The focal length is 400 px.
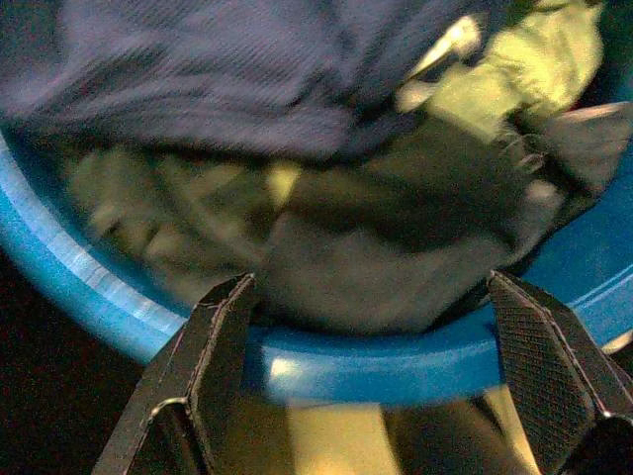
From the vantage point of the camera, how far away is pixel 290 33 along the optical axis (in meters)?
0.108

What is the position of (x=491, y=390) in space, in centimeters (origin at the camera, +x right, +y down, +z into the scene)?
(5.3, 4.8, 12.5)

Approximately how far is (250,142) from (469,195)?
0.095 meters

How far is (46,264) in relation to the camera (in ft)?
0.410

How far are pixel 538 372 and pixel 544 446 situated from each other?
14 millimetres

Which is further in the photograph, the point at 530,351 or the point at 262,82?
the point at 262,82

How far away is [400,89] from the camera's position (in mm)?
107

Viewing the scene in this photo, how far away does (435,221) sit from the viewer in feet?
0.518

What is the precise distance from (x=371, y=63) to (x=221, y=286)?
0.215ft

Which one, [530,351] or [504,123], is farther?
[504,123]

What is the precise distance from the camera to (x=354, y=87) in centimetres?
10.2

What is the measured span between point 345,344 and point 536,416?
0.058 m

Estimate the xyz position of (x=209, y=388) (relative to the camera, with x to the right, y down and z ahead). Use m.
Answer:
(-0.021, 0.028, 0.074)

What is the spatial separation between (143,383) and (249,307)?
3.8cm

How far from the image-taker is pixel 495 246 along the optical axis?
15.9 cm

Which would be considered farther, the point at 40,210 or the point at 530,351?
the point at 40,210

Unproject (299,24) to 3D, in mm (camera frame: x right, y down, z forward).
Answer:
(-6, -57, 107)

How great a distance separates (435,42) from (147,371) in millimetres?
94

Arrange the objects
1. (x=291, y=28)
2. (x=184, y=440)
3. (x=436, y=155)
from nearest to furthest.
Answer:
1. (x=184, y=440)
2. (x=291, y=28)
3. (x=436, y=155)

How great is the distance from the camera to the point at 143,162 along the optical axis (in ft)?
0.448

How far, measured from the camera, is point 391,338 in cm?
13.5

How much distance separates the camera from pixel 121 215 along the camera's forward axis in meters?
0.134

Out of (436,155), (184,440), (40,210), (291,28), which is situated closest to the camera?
(184,440)
